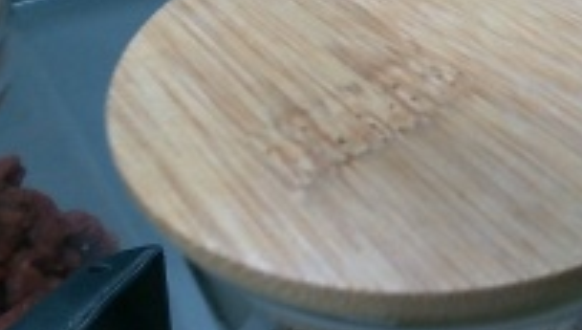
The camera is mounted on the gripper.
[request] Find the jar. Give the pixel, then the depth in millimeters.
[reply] (x=425, y=248), 49 mm
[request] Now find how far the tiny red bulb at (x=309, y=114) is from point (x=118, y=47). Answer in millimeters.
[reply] I don't see a tiny red bulb.
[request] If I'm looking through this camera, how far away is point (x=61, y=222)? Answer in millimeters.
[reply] 120 mm
